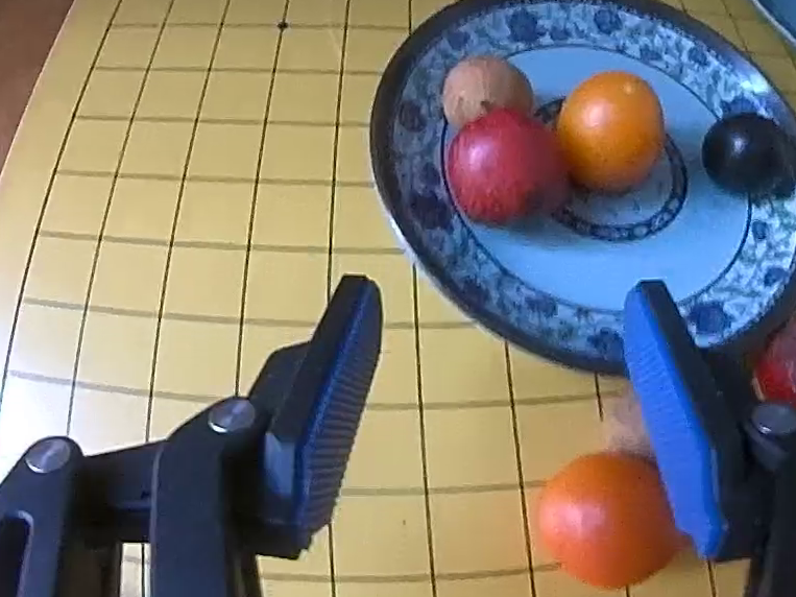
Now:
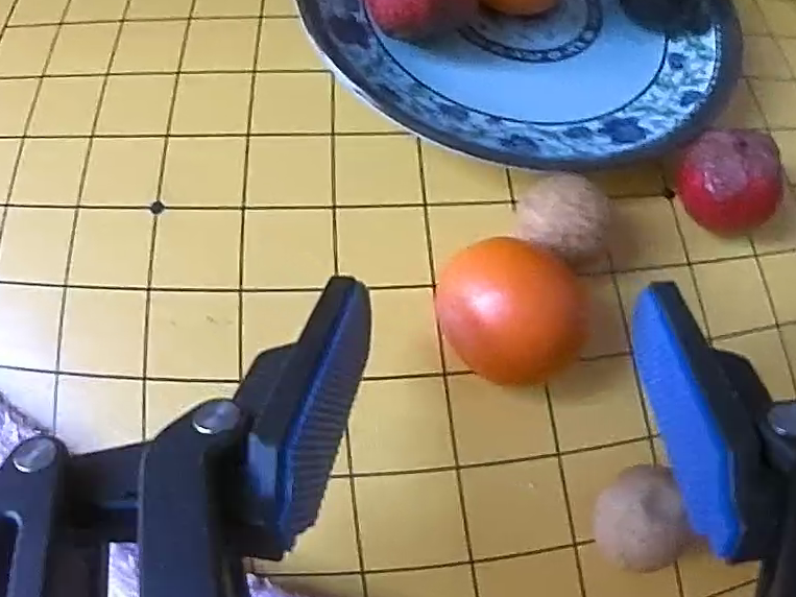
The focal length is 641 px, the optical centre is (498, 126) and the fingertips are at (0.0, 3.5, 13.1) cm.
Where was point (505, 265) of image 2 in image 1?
[594, 476]
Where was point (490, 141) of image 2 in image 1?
[579, 342]
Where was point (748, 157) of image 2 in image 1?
out of view
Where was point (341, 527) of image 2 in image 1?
out of view
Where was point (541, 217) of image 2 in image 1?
[631, 428]
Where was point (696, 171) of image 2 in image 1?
[781, 369]
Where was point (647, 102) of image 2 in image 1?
[731, 281]
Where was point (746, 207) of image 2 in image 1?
out of view
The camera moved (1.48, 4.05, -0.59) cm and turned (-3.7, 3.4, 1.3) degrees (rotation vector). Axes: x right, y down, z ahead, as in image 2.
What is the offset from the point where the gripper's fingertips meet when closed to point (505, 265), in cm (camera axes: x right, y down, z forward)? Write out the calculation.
Match in image 1: (594, 476)
Lens distortion: too large to triangulate
Depth ≈ 12.9 cm
Right of the camera = (x − centre x) × depth ÷ focal length = (505 − 498) × 12.9 ÷ 641 = 0.1 cm
Down from the camera = (y − centre y) × depth ÷ focal length = (265 − 126) × 12.9 ÷ 641 = 2.8 cm
Offset = (right, down, depth) − fingertips = (0.1, 2.8, 12.9) − (0.0, 3.5, 13.1) = (0.1, -0.7, -0.2) cm
Between the fingers? yes
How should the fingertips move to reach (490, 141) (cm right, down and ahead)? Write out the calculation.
Match in image 1: (579, 342)
Lens distortion: small
With the camera's turn undone = (579, 342) rotated by (3.7, -3.4, -1.3) degrees = (544, 294)
Shift in y = 294 − 141 = 153 px
Pixels from centre = 294 − 126 = 168 px
Depth = (focal length × move down − pixels from centre × move ahead) ÷ shift = (641 × 4.05 − 168 × (-0.59)) ÷ 153 = (2596.05 − (-99.12)) ÷ 153 = 2695.17 ÷ 153 = 17.6 cm
Right of the camera = (x − centre x) × depth ÷ focal length = (490 − 498) × 17.6 ÷ 641 = -0.2 cm
Down from the camera = (y − centre y) × depth ÷ focal length = (141 − 126) × 17.6 ÷ 641 = 0.4 cm
Offset = (right, down, depth) − fingertips = (-0.2, 0.4, 17.6) − (0.0, 3.5, 13.1) = (-0.2, -3.1, 4.5) cm
Between the fingers? no
